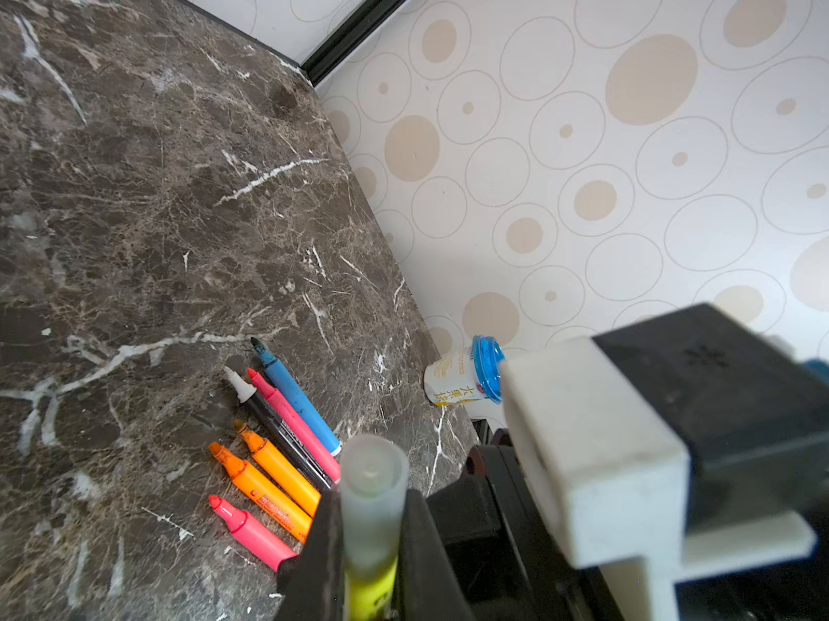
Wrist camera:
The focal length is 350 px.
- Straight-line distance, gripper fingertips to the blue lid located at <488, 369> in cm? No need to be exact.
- 42cm.
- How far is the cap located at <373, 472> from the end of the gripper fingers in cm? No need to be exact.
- 3cm.
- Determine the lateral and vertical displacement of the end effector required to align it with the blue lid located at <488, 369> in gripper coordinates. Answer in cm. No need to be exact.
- 17cm right, then 20cm down.
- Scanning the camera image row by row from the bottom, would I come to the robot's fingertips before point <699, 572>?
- No.
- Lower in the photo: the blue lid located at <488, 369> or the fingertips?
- The fingertips.
